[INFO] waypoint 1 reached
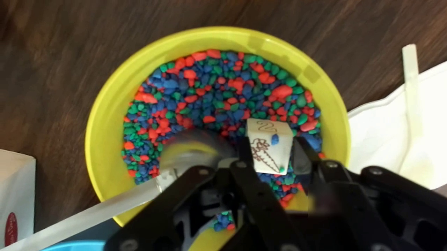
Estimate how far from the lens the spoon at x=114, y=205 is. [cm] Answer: Looks like 16.9 cm.
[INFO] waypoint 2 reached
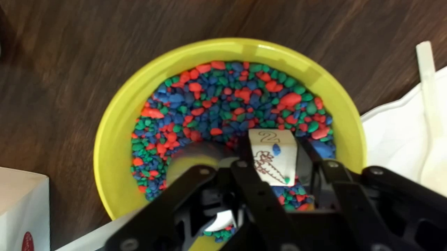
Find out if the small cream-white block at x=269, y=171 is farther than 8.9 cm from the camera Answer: Yep.
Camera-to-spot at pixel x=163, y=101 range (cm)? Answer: Depth: 17.1 cm.
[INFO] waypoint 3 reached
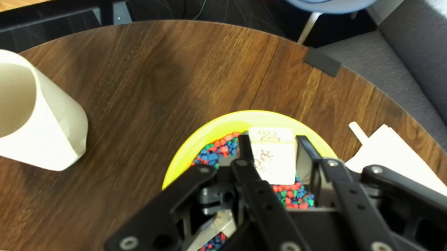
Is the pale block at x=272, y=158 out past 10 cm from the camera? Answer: Yep.
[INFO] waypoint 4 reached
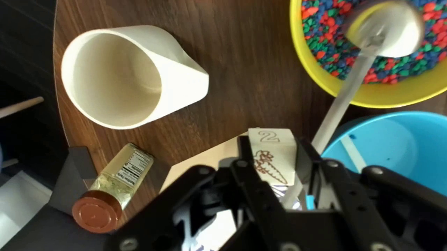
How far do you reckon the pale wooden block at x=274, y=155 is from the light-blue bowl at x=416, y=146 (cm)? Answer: It comes to 24.1 cm.
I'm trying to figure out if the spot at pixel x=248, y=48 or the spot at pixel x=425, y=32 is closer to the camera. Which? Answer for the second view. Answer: It's the spot at pixel x=248, y=48.
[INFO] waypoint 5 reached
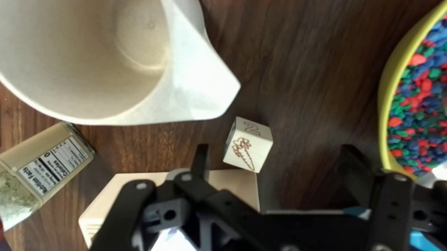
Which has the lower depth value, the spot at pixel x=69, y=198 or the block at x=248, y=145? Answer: That would be the block at x=248, y=145.
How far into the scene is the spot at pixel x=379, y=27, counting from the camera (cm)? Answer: 18.3 cm from the camera.
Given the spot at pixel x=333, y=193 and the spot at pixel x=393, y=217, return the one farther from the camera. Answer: That's the spot at pixel x=333, y=193.
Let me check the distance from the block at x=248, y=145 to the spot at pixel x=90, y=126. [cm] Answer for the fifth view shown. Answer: Best guess: 14.0 cm.
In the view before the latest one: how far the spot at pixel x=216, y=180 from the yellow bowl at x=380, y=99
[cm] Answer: About 19.6 cm apart.
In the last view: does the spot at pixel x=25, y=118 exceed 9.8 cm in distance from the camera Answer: Yep.
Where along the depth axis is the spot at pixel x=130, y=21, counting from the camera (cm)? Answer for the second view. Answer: It's roughly 19.4 cm from the lens.
